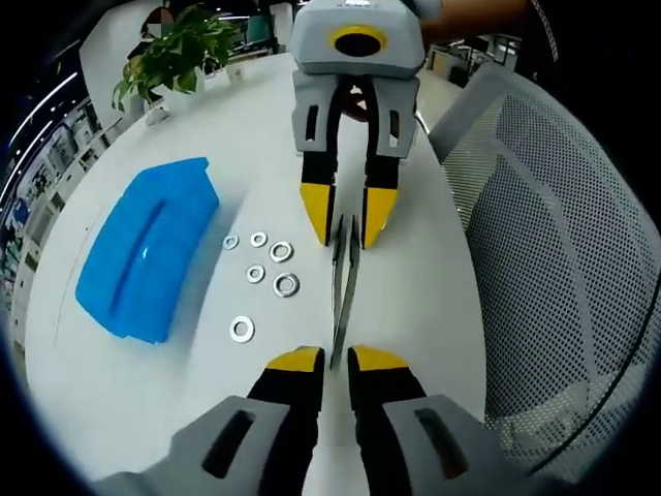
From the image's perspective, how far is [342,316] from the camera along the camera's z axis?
0.140 metres

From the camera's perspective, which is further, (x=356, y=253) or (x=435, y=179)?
(x=435, y=179)

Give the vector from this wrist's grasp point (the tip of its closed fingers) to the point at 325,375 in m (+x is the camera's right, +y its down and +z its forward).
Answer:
(-0.009, 0.020, 0.003)

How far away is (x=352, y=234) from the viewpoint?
0.577ft

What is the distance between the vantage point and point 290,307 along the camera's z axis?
14.4 cm

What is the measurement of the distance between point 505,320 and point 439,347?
9.4cm

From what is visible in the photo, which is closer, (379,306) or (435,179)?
(379,306)

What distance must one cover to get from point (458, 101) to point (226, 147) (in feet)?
1.098

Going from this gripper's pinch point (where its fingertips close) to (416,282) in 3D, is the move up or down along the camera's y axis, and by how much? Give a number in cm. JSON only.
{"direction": "up", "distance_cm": 3.3}

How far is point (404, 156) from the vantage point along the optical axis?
0.129 meters

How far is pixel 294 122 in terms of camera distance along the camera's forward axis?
4.99 inches

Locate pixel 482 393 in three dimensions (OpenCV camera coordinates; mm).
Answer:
(104, 102, 101)

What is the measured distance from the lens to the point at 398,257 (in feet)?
0.535

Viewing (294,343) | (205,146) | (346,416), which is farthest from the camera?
(205,146)

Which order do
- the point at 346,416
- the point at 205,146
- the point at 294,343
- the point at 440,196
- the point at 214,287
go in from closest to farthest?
the point at 346,416 → the point at 294,343 → the point at 214,287 → the point at 440,196 → the point at 205,146

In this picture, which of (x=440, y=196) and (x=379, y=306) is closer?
(x=379, y=306)

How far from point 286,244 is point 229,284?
0.183ft

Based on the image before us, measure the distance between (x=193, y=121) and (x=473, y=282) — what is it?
0.584 m

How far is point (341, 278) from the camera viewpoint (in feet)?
0.509

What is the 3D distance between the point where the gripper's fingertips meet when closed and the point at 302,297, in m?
0.049

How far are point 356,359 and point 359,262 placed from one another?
0.258 ft

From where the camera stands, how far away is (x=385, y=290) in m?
0.149

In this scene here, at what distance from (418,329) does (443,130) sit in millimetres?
271

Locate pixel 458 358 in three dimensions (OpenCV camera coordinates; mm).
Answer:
(85, 75, 119)

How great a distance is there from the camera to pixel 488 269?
0.194m

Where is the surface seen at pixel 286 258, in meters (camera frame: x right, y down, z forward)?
(-0.037, 0.008, 0.164)

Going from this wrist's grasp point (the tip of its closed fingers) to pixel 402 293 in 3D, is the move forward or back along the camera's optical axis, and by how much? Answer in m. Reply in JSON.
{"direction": "forward", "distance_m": 0.032}
